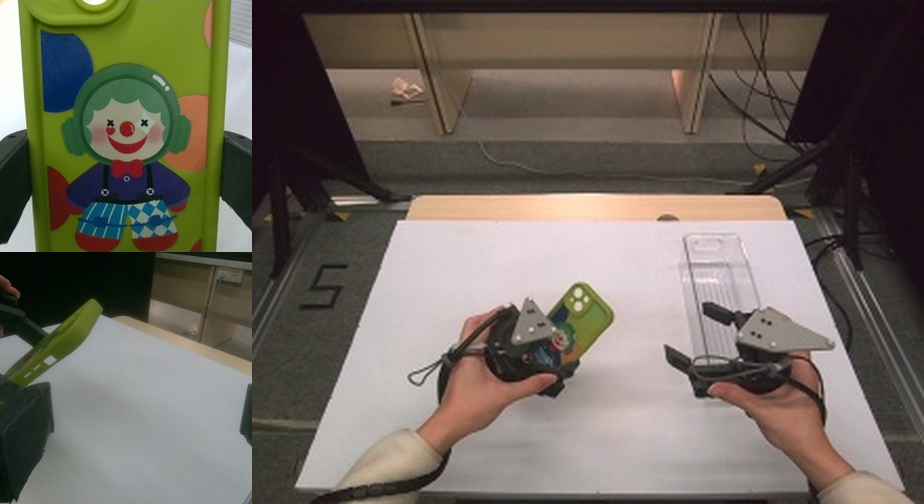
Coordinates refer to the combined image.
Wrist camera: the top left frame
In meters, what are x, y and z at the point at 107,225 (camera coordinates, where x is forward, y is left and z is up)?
(0.086, 0.007, -0.038)

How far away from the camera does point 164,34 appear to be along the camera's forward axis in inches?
2.98

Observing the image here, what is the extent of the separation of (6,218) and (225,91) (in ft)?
0.27

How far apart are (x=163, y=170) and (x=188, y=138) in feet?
0.05

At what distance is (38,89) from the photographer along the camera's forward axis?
76 millimetres

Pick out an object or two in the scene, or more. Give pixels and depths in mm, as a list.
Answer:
- case (125, 126): 80 mm

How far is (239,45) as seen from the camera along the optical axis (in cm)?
26.9

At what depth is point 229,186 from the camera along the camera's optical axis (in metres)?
0.09

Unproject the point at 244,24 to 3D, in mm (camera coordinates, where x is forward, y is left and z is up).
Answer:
(283, -139, 120)

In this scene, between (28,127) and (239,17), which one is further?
(239,17)

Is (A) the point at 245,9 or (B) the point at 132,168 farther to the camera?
(A) the point at 245,9

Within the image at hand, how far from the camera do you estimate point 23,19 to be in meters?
0.07

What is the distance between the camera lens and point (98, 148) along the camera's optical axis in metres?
0.08

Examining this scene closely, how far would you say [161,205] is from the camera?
87 mm

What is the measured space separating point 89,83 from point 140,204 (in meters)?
0.05

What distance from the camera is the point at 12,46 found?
0.28m

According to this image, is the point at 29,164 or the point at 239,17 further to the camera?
the point at 239,17
